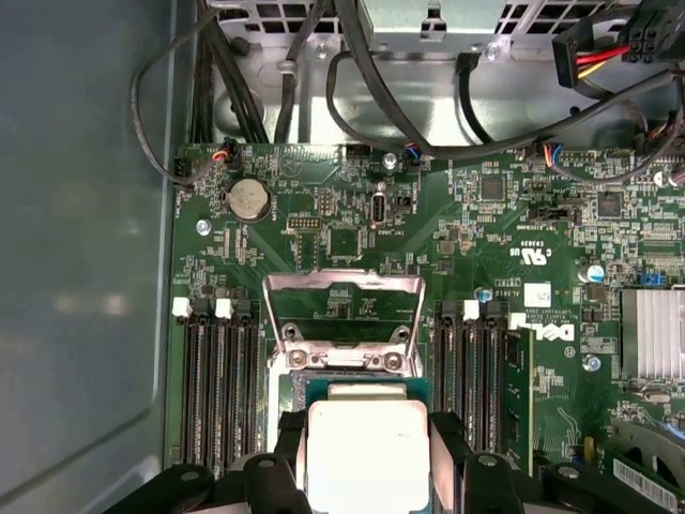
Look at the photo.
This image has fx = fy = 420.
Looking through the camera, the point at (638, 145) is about 20.7 centimetres away.
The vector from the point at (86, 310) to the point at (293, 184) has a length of 11.0 centimetres.
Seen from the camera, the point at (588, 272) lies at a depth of 20.0 centimetres.
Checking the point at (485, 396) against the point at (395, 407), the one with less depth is the point at (395, 407).
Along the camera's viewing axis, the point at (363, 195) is 21.5 centimetres out.
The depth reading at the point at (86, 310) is 15.2 centimetres.
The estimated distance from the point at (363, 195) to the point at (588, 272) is 11.4 centimetres.
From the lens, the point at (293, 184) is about 21.7 centimetres away.
